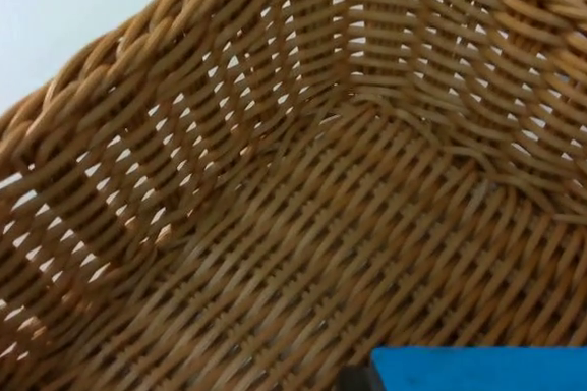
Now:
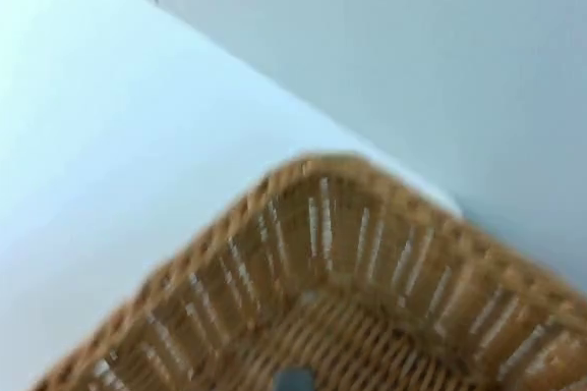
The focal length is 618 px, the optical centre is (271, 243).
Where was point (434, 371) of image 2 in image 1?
[515, 207]
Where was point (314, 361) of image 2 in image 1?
[339, 199]
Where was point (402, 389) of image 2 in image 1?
[467, 233]
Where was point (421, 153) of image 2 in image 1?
out of view
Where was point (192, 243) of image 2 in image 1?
[152, 2]
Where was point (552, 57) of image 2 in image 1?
out of view
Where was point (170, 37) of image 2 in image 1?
out of view
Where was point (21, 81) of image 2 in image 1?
out of view
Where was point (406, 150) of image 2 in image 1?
out of view
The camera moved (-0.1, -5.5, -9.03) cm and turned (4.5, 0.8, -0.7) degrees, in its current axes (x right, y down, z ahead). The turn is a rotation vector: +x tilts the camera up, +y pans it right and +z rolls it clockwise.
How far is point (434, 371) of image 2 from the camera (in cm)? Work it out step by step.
Match in image 1: (515, 207)
Lens distortion: small
Without the rotation = (515, 207) rotated by (-4.5, -0.8, 0.7) degrees = (505, 259)
Shift in y = 259 - 371 = -112 px
Pixels from centre = 259 - 243 = 16 px
Depth = (focal length * move down - pixels from centre * move ahead) / shift = (618 * (-5.5) - 16 * (-9.03)) / (-112) = (-3399 - (-144.48)) / (-112) = -3254.52 / (-112) = 29.1 cm
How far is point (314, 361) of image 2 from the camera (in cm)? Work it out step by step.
Match in image 1: (339, 199)
Lens distortion: small
Without the rotation = (339, 199) rotated by (-4.5, -0.8, 0.7) degrees = (330, 248)
Shift in y = 248 - 361 = -113 px
Pixels from centre = 248 - 243 = 5 px
Depth = (focal length * move down - pixels from centre * move ahead) / shift = (618 * (-5.5) - 5 * (-9.03)) / (-113) = (-3399 - (-45.15)) / (-113) = -3353.85 / (-113) = 29.7 cm
